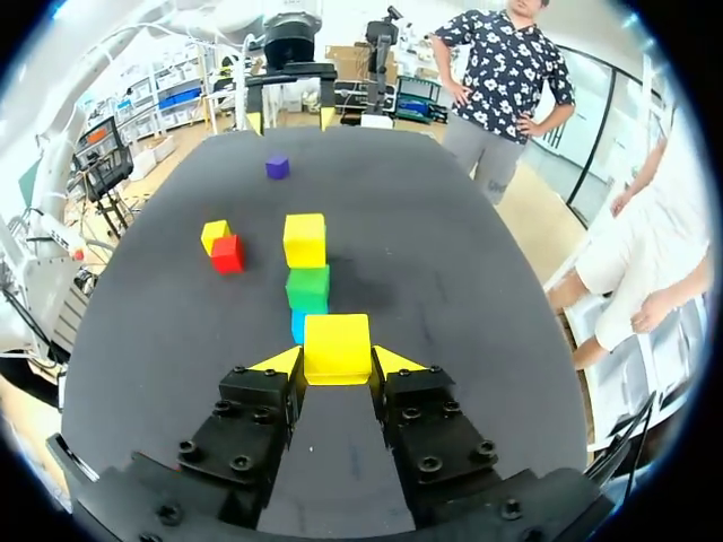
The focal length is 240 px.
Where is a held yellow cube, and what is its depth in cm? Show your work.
Pixel: (337, 347)
Edge pixels: (304, 350), (371, 350)
Apparent span = 371 − 304 = 67 px
True span ≈ 3.0 cm
Distance from the camera = focal length × true span / apparent span = 240 × 3.0 / 67 = 10.7 cm
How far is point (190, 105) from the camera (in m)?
2.785
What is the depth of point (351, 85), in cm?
261.5
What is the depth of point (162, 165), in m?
2.046
